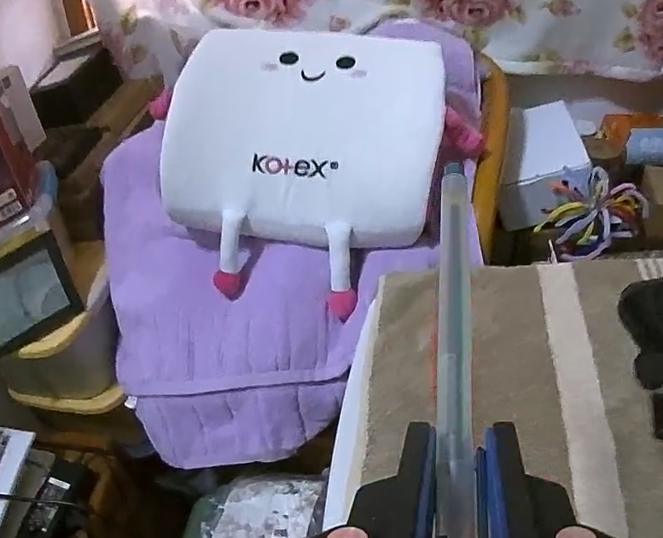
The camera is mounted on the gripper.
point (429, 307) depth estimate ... 44 cm.
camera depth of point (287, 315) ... 65 cm.
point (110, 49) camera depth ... 102 cm.
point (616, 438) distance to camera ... 31 cm.
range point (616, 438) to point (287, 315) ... 43 cm.
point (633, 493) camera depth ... 28 cm.
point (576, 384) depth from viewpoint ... 36 cm.
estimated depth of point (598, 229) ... 64 cm.
